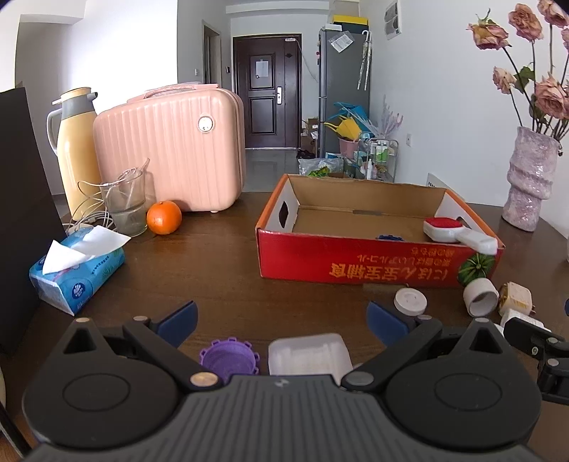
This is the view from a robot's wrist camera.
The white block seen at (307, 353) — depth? Around 19 cm.
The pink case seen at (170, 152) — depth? Around 43 cm.
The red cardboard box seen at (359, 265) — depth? Around 30 cm.
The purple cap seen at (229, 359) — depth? Around 22 cm.
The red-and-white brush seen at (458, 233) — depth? Around 31 cm.
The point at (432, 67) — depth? Around 115 cm.
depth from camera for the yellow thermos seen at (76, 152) Around 44 cm.
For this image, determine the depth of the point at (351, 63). Around 240 cm.
